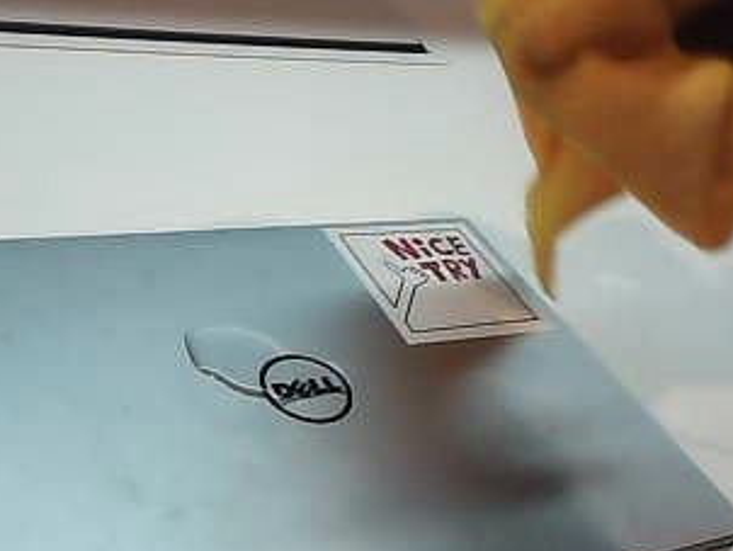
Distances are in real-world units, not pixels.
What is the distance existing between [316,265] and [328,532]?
0.166 m

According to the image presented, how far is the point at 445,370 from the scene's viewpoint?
49.2 cm

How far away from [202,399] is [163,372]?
0.020 meters

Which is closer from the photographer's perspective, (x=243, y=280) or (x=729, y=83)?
(x=729, y=83)

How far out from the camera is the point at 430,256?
567mm

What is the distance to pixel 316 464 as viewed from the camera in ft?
1.369

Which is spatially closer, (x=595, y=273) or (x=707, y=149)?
(x=707, y=149)

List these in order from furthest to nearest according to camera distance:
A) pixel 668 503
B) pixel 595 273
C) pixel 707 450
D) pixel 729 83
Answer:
1. pixel 595 273
2. pixel 707 450
3. pixel 668 503
4. pixel 729 83

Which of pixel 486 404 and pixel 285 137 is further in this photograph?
pixel 285 137

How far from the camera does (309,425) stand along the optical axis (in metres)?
0.434

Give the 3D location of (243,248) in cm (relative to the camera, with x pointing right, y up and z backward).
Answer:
(-5.8, 1.3, -51.7)

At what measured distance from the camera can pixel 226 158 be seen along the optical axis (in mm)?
618

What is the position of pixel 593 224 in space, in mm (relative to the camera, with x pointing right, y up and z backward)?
(138, 31, -694)

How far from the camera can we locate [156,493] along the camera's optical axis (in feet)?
1.244

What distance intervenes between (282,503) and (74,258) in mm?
153

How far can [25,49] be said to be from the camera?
64.4 cm

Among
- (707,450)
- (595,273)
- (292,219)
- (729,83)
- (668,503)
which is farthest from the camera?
(595,273)

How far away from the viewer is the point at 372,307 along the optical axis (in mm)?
514

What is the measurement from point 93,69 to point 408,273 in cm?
24.3

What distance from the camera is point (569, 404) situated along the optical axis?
19.75 inches

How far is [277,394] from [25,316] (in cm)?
10.6

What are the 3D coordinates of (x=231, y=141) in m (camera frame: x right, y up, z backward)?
(-0.078, 0.077, -0.635)

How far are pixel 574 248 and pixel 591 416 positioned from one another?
7.11 inches
